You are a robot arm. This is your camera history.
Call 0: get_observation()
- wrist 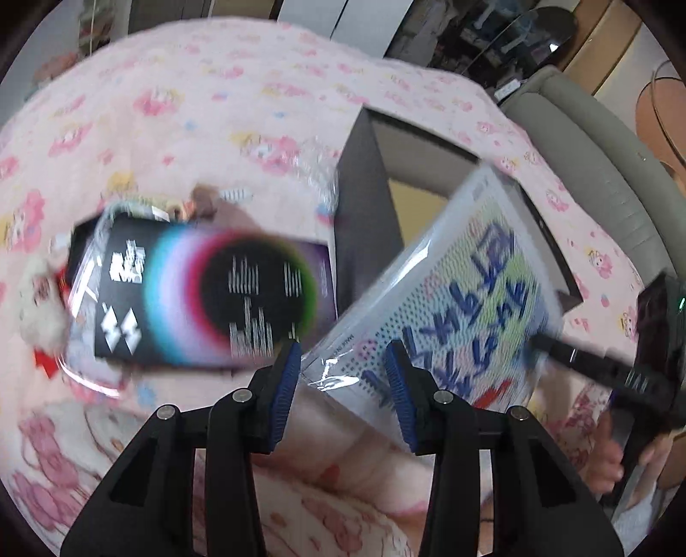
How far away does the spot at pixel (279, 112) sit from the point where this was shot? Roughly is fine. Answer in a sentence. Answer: The spot at pixel (279, 112) sits 352 millimetres from the camera.
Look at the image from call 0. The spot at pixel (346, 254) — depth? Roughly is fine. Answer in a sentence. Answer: The distance from the camera to the spot at pixel (346, 254) is 231 millimetres.
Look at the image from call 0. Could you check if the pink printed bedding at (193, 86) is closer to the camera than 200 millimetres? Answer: no
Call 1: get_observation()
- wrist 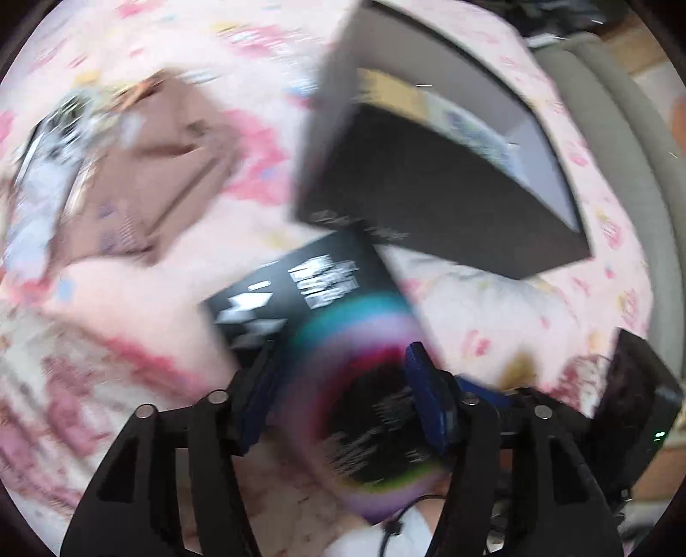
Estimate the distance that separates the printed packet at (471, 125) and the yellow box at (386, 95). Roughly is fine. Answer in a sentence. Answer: The printed packet at (471, 125) and the yellow box at (386, 95) sit about 131 millimetres from each other.
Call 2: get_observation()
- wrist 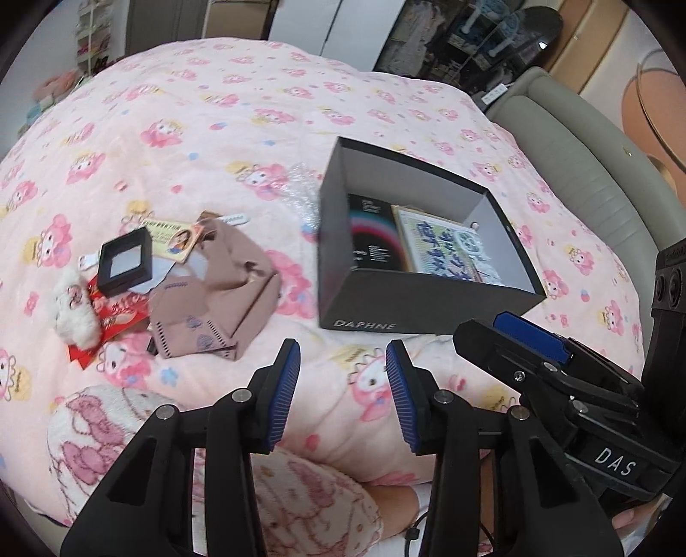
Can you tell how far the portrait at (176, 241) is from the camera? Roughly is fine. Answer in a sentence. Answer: The portrait at (176, 241) has a depth from the camera of 252 millimetres.
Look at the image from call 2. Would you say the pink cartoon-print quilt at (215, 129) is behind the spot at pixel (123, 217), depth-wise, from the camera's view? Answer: yes
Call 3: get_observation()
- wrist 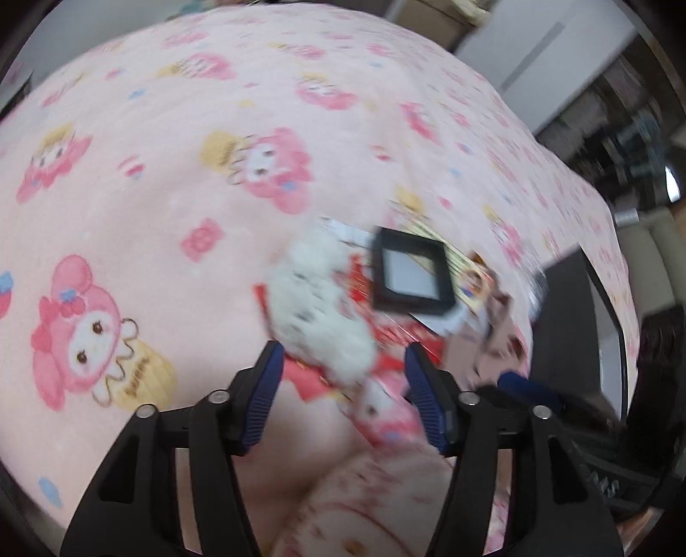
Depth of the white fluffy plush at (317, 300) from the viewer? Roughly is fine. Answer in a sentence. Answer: In this image, the depth of the white fluffy plush at (317, 300) is roughly 150 millimetres.
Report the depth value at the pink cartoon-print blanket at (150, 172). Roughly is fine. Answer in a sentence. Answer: In this image, the depth of the pink cartoon-print blanket at (150, 172) is roughly 147 millimetres.
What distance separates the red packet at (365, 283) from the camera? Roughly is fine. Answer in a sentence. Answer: The estimated depth of the red packet at (365, 283) from the camera is 205 millimetres.
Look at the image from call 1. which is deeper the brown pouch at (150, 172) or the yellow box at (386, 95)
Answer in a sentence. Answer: Of the brown pouch at (150, 172) and the yellow box at (386, 95), the more remote from the camera is the yellow box.
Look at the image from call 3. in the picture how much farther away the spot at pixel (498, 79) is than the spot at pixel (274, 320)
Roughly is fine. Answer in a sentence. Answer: Depth-wise, the spot at pixel (498, 79) exceeds the spot at pixel (274, 320) by 977 millimetres.
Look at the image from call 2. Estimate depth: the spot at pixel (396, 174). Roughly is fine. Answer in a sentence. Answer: The spot at pixel (396, 174) has a depth from the camera of 389 millimetres.
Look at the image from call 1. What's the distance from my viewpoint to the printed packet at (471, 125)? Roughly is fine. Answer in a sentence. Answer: The distance from the camera to the printed packet at (471, 125) is 279 millimetres.
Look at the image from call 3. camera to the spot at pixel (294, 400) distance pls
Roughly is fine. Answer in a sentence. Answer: Along the camera's viewing axis, the spot at pixel (294, 400) is 154 millimetres out.
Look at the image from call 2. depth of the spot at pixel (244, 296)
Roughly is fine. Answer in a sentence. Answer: From where the picture was taken, the spot at pixel (244, 296) is about 259 millimetres away.
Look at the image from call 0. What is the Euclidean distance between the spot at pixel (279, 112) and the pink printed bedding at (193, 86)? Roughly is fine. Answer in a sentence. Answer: A straight line from the spot at pixel (279, 112) to the pink printed bedding at (193, 86) would be 186 millimetres long.
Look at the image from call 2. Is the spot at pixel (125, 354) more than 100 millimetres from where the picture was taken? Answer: yes
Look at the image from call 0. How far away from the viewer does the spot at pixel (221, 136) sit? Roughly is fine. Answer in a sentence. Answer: The spot at pixel (221, 136) lies at roughly 286 millimetres from the camera.
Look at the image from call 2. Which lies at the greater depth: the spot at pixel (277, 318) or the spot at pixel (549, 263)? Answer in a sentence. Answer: Of the spot at pixel (277, 318) and the spot at pixel (549, 263), the camera is farther from the spot at pixel (549, 263).
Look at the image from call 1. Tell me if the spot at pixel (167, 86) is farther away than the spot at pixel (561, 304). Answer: no
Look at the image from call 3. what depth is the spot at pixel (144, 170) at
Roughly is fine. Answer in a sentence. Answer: The camera sees the spot at pixel (144, 170) at a depth of 145 millimetres.
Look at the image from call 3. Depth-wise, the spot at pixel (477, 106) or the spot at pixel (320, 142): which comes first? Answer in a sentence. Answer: Checking the spot at pixel (477, 106) against the spot at pixel (320, 142), the one with less depth is the spot at pixel (320, 142).
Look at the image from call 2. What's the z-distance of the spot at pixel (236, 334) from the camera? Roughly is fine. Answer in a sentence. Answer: Along the camera's viewing axis, the spot at pixel (236, 334) is 239 millimetres out.
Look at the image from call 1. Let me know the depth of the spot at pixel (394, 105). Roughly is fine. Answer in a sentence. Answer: The range from the camera to the spot at pixel (394, 105) is 241 millimetres.
